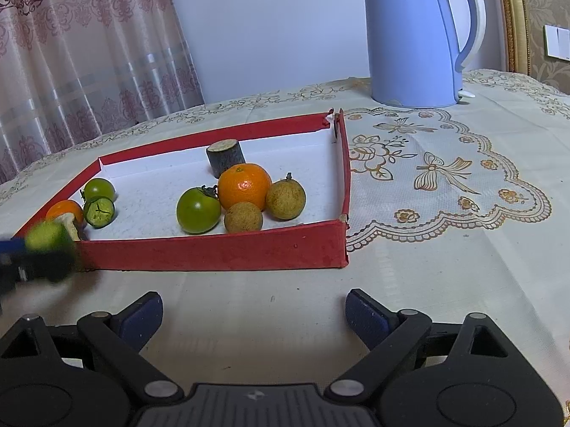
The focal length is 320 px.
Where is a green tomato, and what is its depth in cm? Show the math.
Pixel: (199, 210)
Opposite edges: (176, 215), (221, 206)
Size in pixels = √((221 - 176)² + (215 - 206)²) = 46 px
Actual size ≈ 3.4 cm
Depth = focal length · actual size / size in pixels = 320 · 3.4 / 46 = 23.7 cm
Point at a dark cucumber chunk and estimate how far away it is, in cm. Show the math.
Pixel: (225, 157)
Opposite edges: (209, 163), (242, 151)
Size in pixels = √((242 - 209)² + (163 - 151)²) = 35 px
Actual size ≈ 3.2 cm
Depth = focal length · actual size / size in pixels = 320 · 3.2 / 35 = 29.3 cm
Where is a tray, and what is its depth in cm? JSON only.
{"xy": [215, 251], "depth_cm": 18.4}
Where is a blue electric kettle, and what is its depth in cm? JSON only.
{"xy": [412, 31], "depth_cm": 33.0}
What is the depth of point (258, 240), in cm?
17.2
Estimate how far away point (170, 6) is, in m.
1.07
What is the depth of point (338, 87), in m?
0.53
